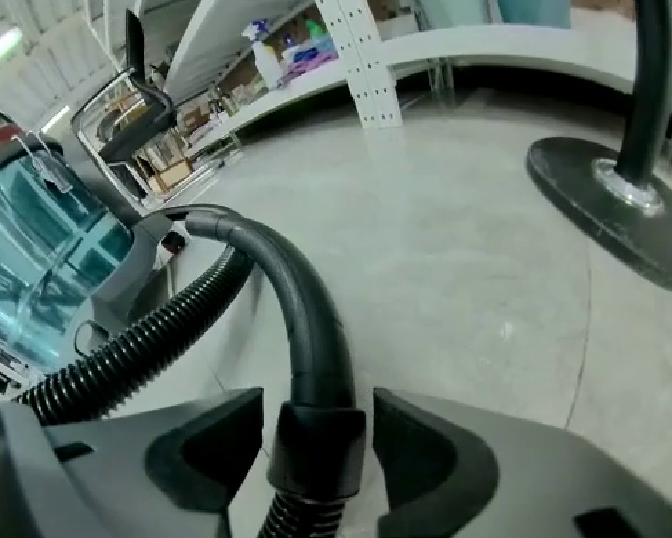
i need the depth for pixel (497, 247)
17.0 cm
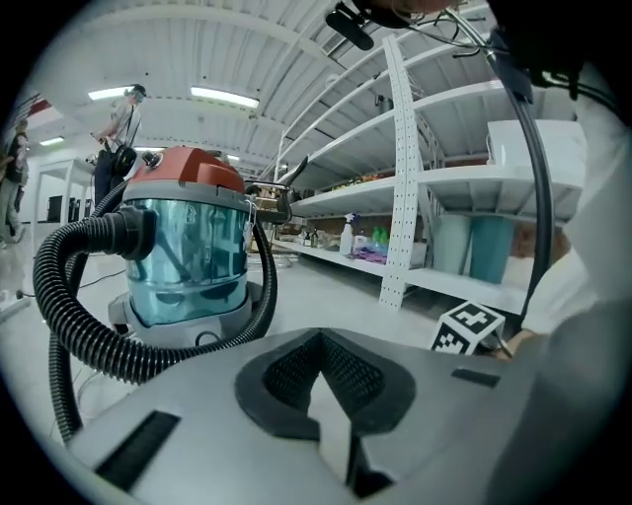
i need the depth for pixel (328, 148)
103.2 cm
